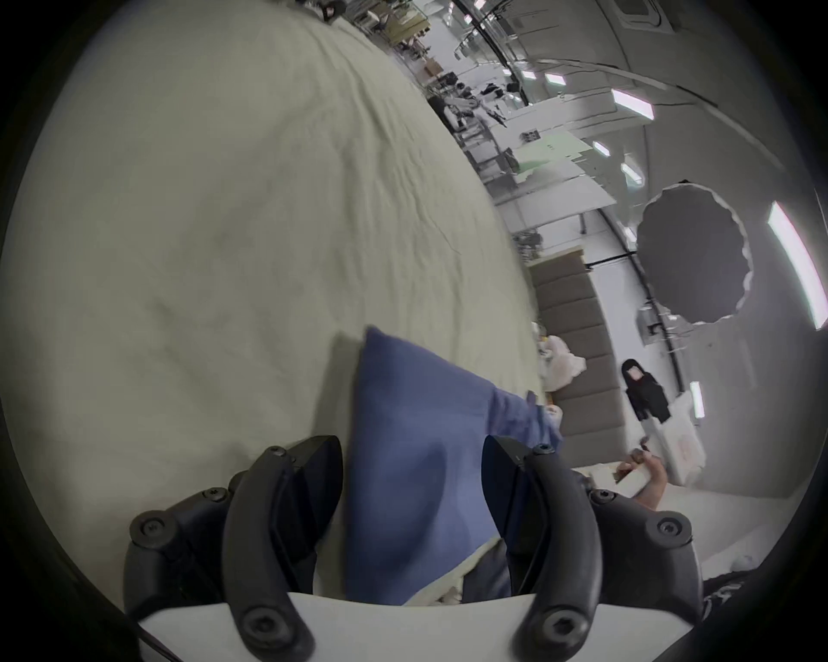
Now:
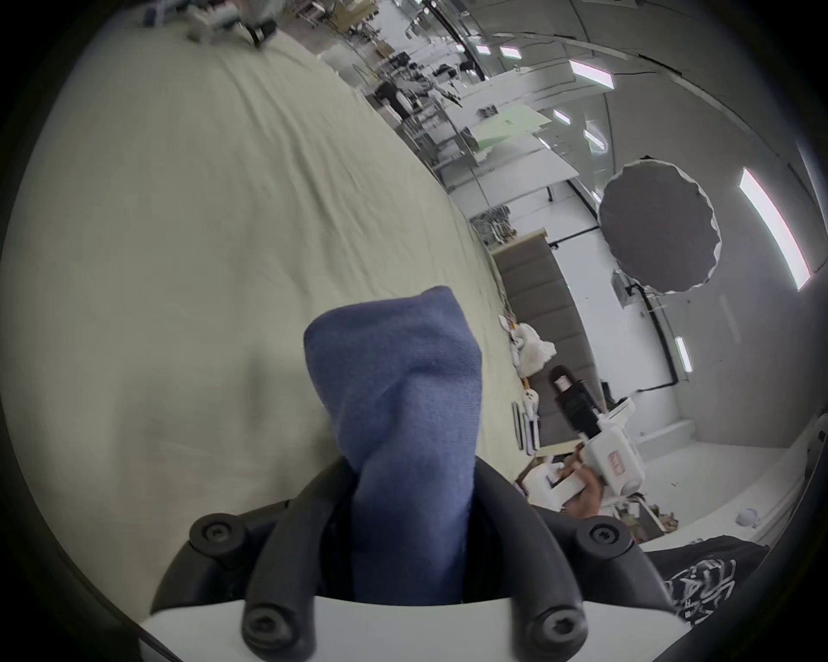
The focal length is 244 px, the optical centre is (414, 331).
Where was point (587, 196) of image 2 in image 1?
[620, 231]
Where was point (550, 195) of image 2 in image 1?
[583, 227]
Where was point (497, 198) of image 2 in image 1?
[533, 220]
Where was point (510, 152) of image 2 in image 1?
[550, 176]
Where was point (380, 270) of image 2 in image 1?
[435, 201]
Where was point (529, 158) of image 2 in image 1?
[568, 184]
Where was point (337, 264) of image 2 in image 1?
[395, 166]
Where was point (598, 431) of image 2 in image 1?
[663, 419]
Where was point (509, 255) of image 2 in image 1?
[545, 269]
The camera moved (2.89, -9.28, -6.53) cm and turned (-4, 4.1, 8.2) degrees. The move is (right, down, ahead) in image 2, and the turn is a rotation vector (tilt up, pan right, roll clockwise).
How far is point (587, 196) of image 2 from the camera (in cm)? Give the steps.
Same point in image 1: (620, 231)
Lens distortion: too large to triangulate
Depth ≈ 551.6 cm
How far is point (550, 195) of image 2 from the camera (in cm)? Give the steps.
Same point in image 1: (583, 227)
Lens distortion: too large to triangulate
Depth ≈ 723.6 cm
